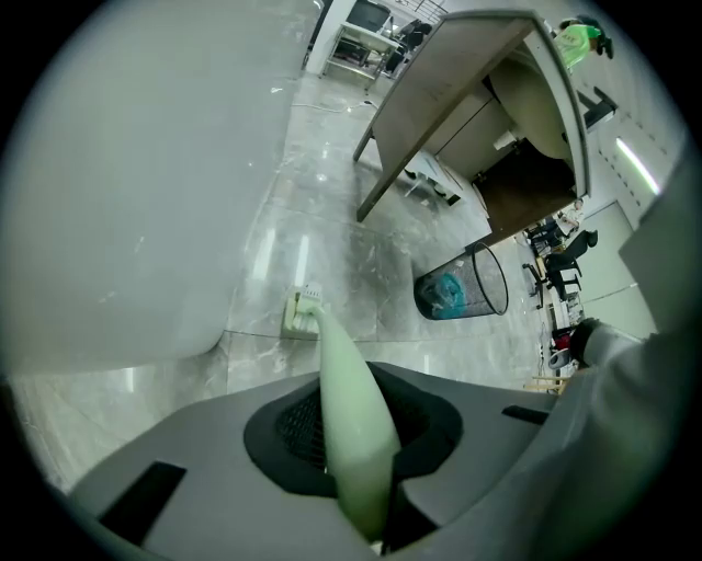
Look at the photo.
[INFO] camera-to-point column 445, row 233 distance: 843 mm
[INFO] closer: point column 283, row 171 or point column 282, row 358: point column 282, row 358
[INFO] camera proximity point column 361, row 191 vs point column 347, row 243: point column 347, row 243
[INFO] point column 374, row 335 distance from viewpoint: 491 mm
